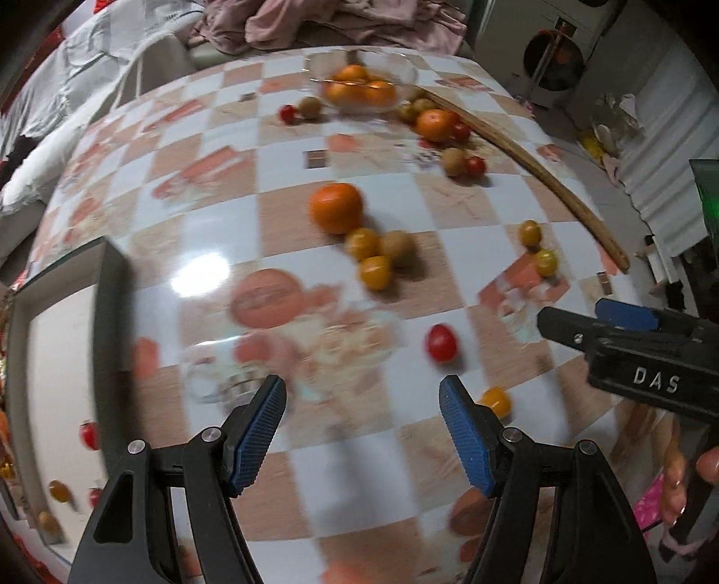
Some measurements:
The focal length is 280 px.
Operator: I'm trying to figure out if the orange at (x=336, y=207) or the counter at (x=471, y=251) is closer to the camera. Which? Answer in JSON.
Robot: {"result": "orange"}
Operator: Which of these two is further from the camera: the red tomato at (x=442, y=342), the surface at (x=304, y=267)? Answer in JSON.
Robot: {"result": "surface at (x=304, y=267)"}
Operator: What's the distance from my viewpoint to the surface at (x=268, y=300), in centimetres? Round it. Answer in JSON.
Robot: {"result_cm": 17}
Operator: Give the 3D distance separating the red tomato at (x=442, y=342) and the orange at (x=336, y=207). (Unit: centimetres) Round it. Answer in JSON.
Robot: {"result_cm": 10}
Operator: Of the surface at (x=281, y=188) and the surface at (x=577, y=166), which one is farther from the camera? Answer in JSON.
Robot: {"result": "surface at (x=577, y=166)"}
